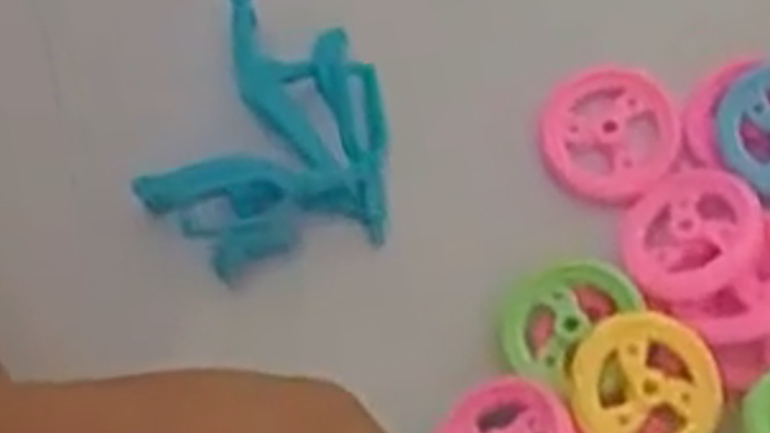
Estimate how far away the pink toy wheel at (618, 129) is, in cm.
32.2
